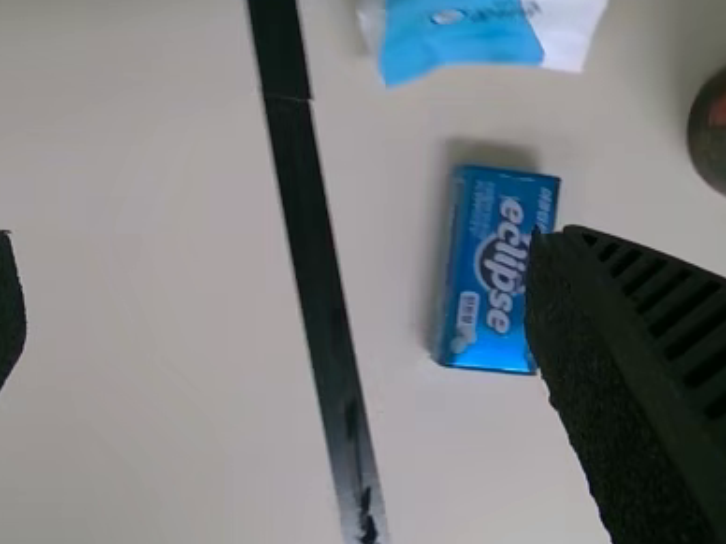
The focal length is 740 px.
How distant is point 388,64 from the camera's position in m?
0.264

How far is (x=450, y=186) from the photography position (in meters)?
0.297

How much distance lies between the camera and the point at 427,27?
0.253m

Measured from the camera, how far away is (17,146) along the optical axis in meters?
0.267

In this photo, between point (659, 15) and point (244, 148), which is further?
point (659, 15)

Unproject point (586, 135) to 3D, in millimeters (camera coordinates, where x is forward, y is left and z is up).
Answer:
(304, -92, 57)

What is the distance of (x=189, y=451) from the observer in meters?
0.292

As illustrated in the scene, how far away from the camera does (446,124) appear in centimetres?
29.4

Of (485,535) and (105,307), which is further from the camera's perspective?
(485,535)

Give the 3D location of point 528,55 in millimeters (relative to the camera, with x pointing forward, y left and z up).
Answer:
(274, -62, 82)

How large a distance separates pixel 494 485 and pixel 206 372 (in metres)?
0.127

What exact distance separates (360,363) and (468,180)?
8.4 cm

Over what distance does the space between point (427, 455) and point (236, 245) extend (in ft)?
0.378

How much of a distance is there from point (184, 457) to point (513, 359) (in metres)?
0.133

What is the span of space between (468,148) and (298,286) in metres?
0.088

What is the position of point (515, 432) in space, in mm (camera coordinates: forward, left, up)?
(314, -63, -66)

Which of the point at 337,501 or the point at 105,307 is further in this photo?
the point at 337,501

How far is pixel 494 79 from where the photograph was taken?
295mm

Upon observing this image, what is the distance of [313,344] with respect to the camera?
0.969ft

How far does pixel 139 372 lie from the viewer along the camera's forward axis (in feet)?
0.936

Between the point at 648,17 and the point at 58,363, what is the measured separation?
10.85 inches
